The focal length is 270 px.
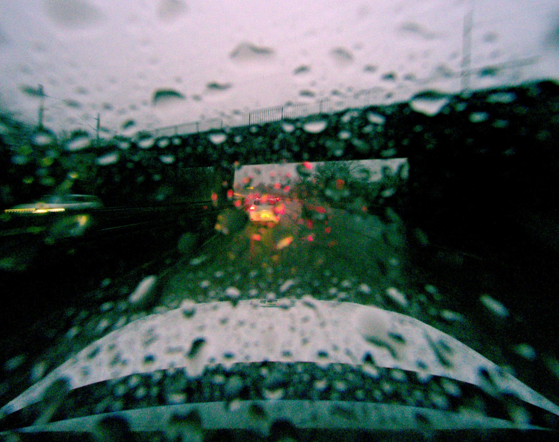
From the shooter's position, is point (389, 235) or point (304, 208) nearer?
point (389, 235)

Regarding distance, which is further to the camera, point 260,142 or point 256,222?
point 260,142

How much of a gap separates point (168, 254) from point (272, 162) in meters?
20.8

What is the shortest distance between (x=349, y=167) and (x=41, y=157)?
129 ft

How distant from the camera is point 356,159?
22.4m

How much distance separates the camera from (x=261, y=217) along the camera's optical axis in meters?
13.7

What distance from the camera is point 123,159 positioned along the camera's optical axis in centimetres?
2833

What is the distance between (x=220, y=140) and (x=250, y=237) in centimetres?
1076

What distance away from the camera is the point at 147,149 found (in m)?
26.0

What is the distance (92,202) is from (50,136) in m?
15.9

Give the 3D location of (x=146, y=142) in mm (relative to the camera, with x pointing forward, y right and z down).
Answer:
(24190, -12289, -7135)

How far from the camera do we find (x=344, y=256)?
7.07m

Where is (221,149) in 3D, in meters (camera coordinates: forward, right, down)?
(21.17, -4.62, -5.60)

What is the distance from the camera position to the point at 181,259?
6.79 m

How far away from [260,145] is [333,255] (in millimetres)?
13626

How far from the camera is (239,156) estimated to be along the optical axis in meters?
22.6

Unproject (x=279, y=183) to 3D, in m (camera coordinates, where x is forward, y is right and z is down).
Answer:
(13.69, 0.02, -1.85)

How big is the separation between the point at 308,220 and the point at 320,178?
306cm

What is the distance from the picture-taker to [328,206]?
19463 millimetres

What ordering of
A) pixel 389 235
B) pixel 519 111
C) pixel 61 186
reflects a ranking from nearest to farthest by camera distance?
pixel 389 235
pixel 519 111
pixel 61 186

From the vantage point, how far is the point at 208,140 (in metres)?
21.4

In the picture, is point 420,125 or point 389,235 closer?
point 389,235

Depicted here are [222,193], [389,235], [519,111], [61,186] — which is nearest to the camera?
[389,235]
